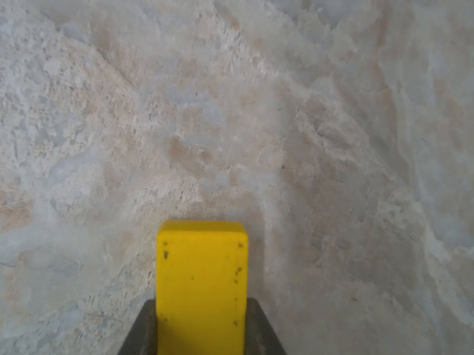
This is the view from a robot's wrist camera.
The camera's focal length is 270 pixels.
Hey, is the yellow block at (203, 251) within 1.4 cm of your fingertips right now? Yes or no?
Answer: No
